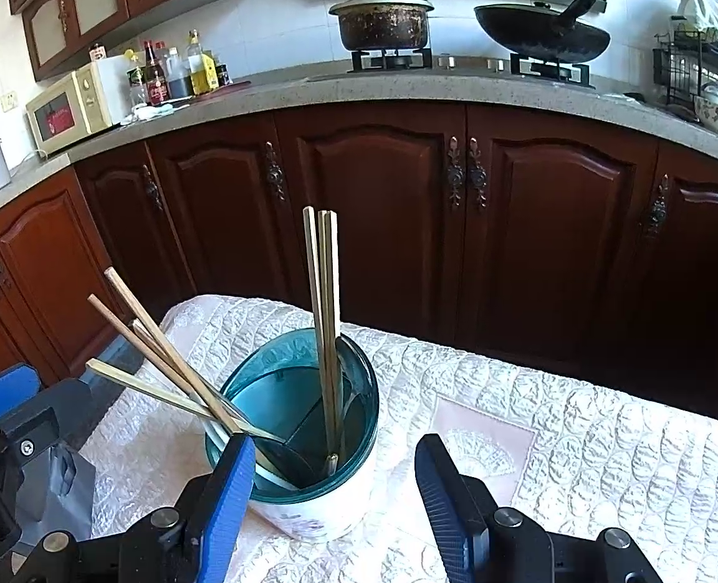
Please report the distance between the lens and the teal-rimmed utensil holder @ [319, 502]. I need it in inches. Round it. Around 8 in
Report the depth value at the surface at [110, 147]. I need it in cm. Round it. Around 88 cm
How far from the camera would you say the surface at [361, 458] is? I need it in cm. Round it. Around 21 cm
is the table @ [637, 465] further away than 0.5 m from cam No
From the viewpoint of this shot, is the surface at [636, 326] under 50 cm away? No
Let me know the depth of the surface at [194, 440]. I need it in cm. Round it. Around 35 cm
